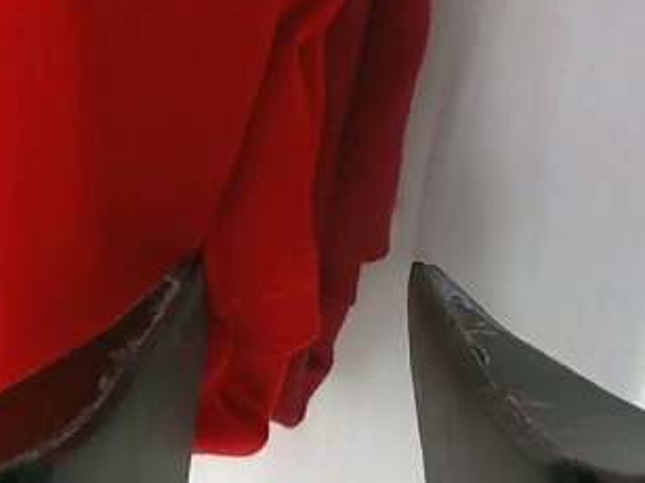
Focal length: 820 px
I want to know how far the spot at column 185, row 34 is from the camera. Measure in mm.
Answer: The spot at column 185, row 34 sits 123 mm from the camera.
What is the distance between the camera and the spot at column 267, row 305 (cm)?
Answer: The distance between the lens and the spot at column 267, row 305 is 14.6 cm.
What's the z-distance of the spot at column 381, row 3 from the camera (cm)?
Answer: In this image, the depth of the spot at column 381, row 3 is roughly 13.5 cm.
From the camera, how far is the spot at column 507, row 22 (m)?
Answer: The spot at column 507, row 22 sits 0.139 m from the camera.
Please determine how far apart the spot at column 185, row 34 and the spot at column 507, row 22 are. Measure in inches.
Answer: As the crow flies, the spot at column 185, row 34 to the spot at column 507, row 22 is 2.2 in.
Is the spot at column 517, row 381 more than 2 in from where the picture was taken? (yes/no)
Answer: Yes.
